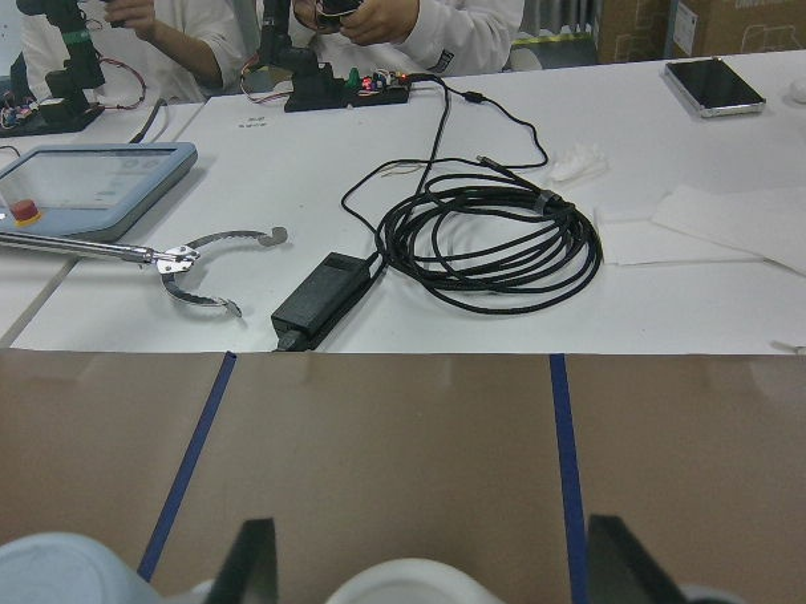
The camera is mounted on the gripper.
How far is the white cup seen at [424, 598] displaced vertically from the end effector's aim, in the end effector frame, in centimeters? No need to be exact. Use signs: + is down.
3
